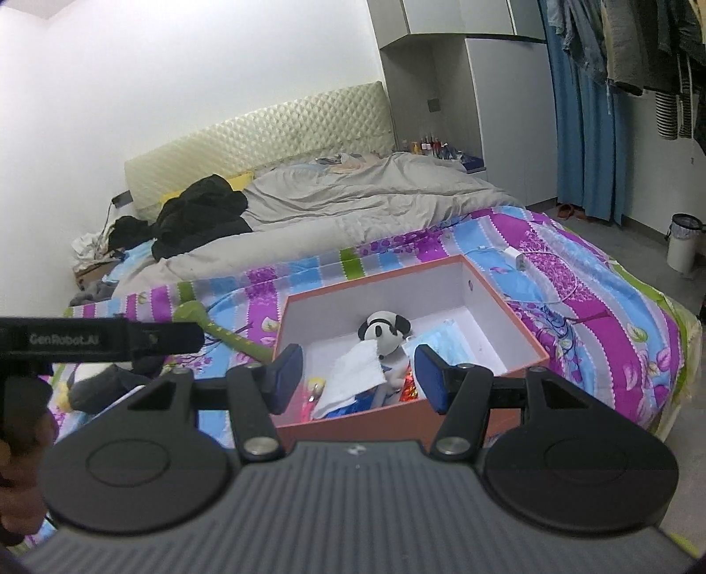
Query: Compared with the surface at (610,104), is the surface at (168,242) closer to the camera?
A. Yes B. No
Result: A. Yes
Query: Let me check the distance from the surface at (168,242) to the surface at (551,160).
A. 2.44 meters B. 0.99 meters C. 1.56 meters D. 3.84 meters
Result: A. 2.44 meters
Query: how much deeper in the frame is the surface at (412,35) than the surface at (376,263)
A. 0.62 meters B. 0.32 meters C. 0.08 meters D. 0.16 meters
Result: A. 0.62 meters
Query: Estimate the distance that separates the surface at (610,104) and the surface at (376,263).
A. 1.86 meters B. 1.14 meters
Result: A. 1.86 meters
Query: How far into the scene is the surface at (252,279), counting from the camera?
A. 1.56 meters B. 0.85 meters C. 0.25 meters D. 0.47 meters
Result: B. 0.85 meters
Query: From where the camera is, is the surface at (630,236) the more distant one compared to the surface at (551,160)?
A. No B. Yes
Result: A. No
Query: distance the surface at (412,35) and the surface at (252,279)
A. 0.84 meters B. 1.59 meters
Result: B. 1.59 meters
